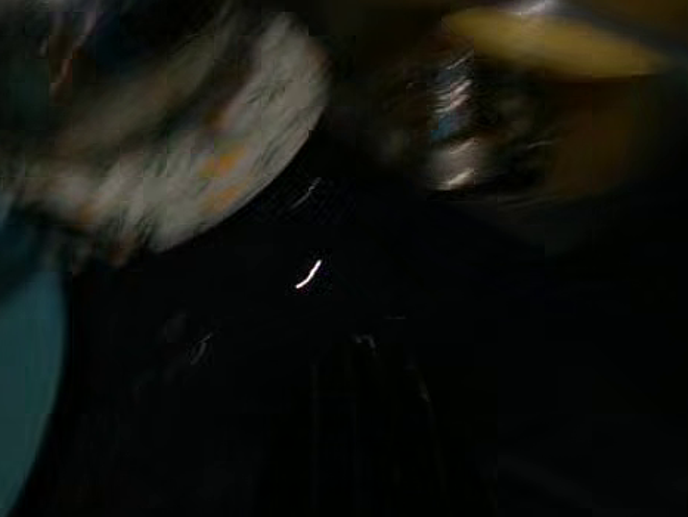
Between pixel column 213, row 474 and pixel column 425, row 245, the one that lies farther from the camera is pixel column 425, row 245.
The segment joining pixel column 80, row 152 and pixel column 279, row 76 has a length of 103 millimetres.
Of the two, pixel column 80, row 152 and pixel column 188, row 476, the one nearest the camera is pixel column 188, row 476.
